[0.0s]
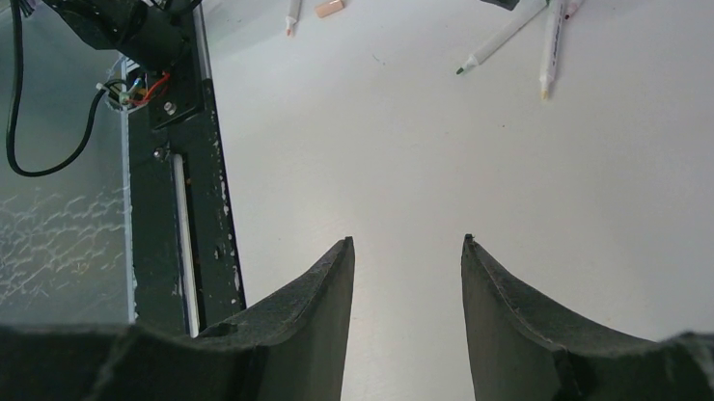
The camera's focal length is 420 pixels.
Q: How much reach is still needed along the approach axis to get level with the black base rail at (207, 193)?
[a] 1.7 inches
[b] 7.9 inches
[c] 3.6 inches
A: b
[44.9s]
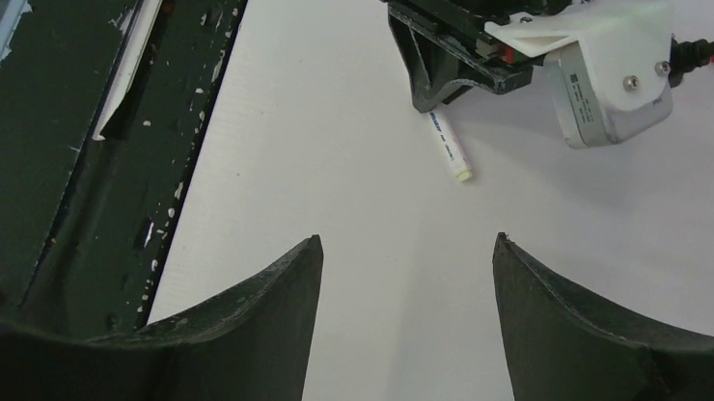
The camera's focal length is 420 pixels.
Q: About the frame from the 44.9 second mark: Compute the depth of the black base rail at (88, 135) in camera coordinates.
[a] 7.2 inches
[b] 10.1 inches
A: b
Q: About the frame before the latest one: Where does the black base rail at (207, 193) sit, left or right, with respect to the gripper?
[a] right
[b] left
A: b
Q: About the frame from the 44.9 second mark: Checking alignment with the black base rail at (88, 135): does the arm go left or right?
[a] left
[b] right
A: a
